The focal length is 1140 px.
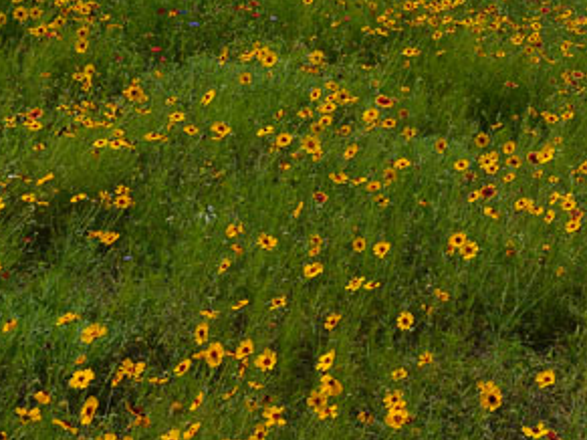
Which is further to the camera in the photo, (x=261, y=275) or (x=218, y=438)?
(x=261, y=275)

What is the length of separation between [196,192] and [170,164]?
0.86ft

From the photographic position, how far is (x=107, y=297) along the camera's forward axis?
3666 mm

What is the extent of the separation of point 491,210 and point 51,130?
184 cm

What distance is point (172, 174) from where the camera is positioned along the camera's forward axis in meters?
4.48

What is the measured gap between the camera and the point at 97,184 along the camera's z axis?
13.9 feet

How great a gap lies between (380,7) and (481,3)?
1021mm

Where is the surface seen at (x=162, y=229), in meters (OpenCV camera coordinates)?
(-0.46, 0.03, 4.05)

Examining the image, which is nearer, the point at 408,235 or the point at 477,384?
the point at 477,384

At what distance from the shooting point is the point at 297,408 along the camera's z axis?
3300mm

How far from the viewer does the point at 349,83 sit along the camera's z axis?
5.69 metres

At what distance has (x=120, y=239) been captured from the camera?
4.06 meters

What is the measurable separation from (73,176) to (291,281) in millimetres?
1011

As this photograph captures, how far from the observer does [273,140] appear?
4813mm

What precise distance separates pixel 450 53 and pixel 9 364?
12.4ft

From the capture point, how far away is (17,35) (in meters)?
5.90

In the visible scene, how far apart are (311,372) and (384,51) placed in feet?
10.9

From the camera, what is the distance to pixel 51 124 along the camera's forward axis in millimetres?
4862

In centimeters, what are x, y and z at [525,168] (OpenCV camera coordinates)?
(98, -22, 488)

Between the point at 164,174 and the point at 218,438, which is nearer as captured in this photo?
the point at 218,438

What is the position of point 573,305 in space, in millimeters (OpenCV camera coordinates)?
(952, 286, 3945)

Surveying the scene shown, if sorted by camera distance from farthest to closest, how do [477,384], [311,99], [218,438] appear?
[311,99]
[477,384]
[218,438]

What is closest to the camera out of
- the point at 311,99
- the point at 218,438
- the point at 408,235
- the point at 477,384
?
the point at 218,438
